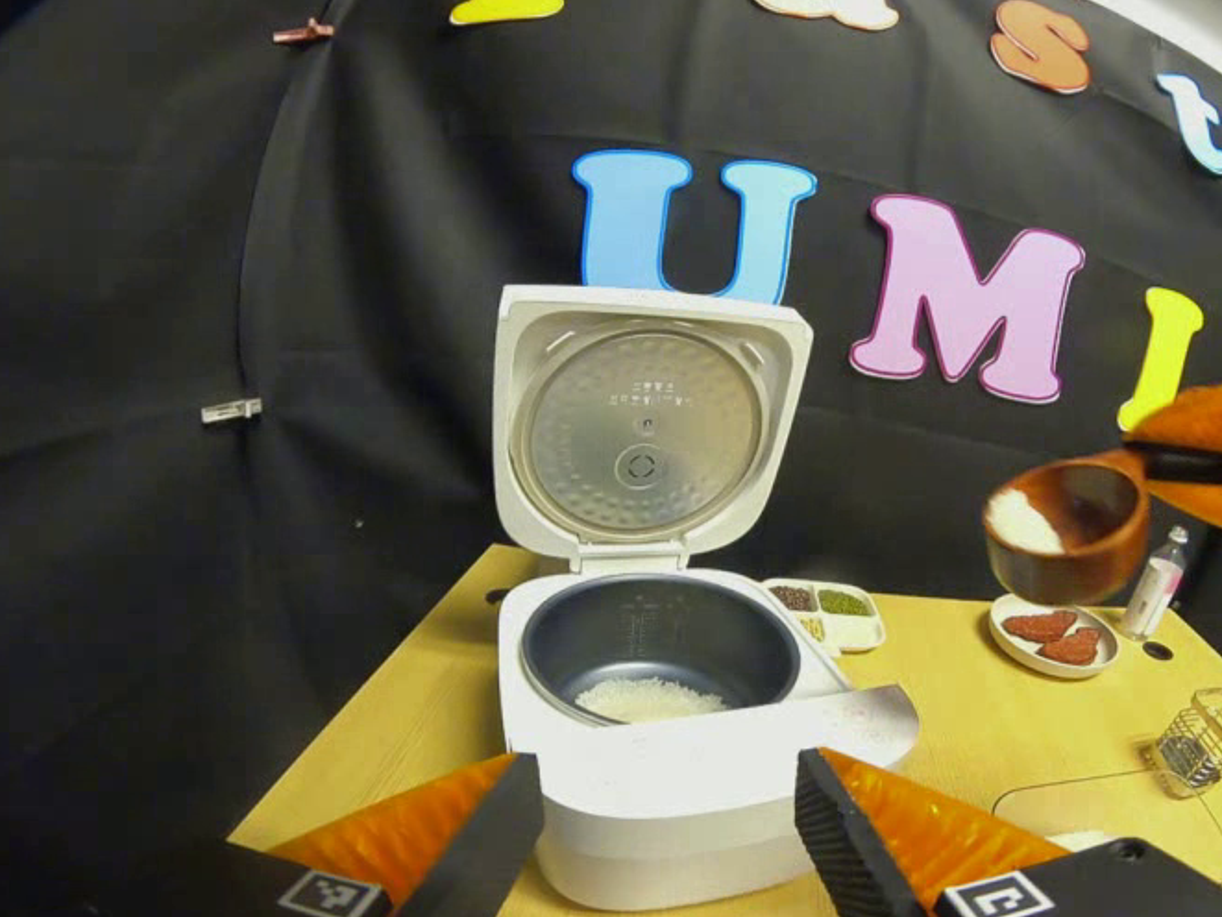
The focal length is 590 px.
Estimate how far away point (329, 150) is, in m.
0.647
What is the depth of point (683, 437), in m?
0.471
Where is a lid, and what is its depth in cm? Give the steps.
Position in the image: (647, 376)
Endpoints: (492, 421), (784, 439)
Size in the image = √((784 - 492)² + (439 - 421)²) = 293 px
Actual size ≈ 23.3 cm
Distance = focal length · actual size / size in the image = 590 · 23.3 / 293 = 46.9 cm
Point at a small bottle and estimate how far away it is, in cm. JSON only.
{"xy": [1165, 566], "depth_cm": 60.2}
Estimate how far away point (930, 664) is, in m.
0.622
